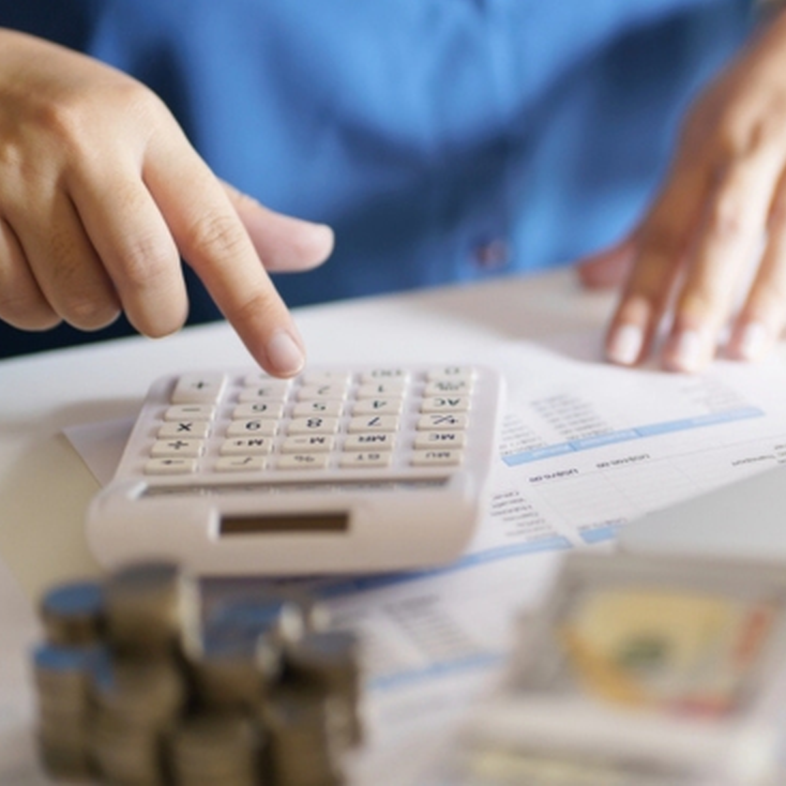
greater camera distance (the calculator at column 303, row 472, the coin at column 150, row 607): the calculator
length of the calculator keypad at column 315, row 422: 9.6 cm
measured depth of the calculator display screen at column 290, row 487: 58.1 cm
